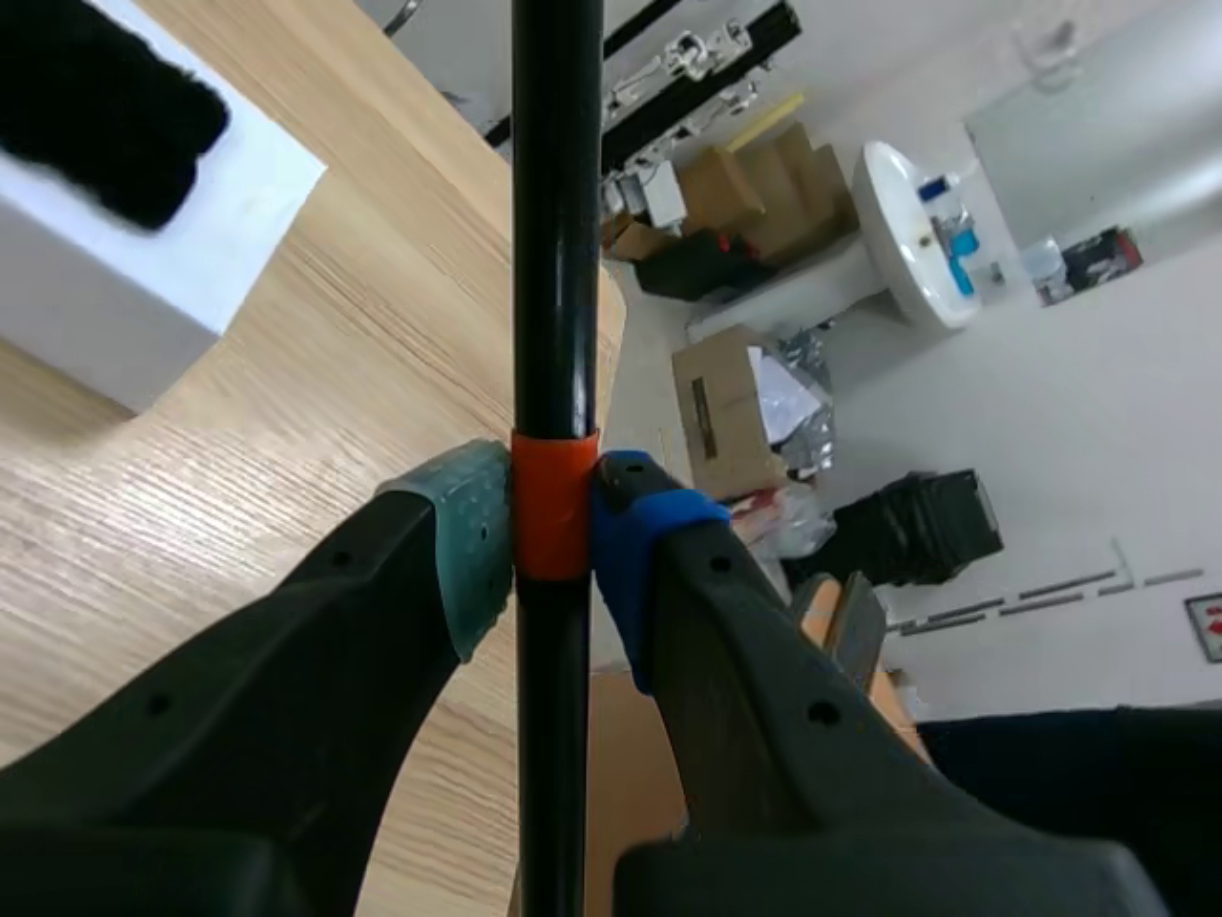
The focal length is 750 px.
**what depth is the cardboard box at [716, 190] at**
~2.107m

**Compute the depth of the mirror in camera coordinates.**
~2.015m

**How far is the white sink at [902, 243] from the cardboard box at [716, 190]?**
~0.528m

